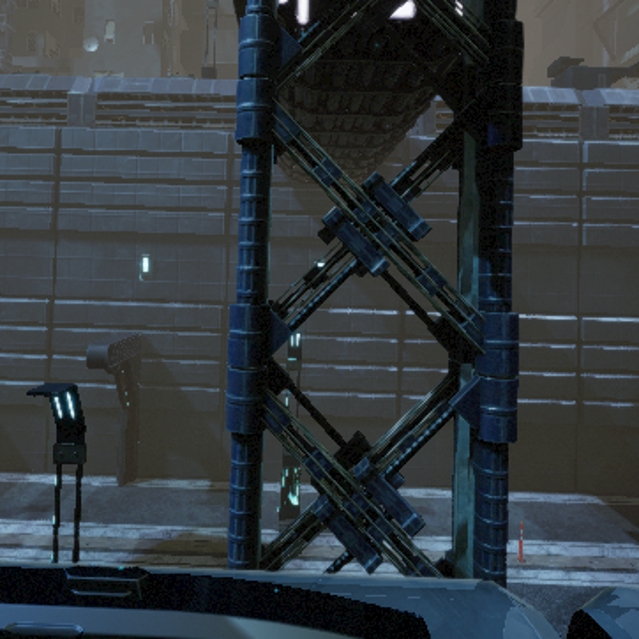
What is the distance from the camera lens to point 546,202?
63.7 ft

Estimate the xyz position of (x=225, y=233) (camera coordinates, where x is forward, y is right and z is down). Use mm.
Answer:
(18992, -3278, -3003)

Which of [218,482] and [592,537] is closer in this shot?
[592,537]

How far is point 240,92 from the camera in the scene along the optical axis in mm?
5598

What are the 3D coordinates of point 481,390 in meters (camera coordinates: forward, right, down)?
(6.02, 1.63, 0.69)

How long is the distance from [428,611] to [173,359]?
1084 centimetres

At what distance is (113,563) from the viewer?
14.0 meters

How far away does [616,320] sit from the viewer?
65.2 ft

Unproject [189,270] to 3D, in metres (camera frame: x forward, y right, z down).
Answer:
(19.21, -4.53, -1.75)

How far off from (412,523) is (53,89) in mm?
19370

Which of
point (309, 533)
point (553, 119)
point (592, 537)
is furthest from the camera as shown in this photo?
point (553, 119)

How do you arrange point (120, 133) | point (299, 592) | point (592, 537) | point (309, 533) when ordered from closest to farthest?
point (299, 592) < point (309, 533) < point (592, 537) < point (120, 133)

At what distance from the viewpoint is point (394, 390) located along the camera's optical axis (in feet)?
64.7

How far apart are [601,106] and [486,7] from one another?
16.5m

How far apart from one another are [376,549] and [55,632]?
3.84 metres

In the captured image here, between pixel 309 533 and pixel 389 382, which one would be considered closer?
pixel 309 533

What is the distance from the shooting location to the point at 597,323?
19829 millimetres

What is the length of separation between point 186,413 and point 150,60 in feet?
70.8

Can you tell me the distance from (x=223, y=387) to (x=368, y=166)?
914 centimetres

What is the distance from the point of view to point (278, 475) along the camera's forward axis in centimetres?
1992

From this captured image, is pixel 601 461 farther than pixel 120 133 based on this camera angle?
Yes

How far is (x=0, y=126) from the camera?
18.3m

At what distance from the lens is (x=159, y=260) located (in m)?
19.1
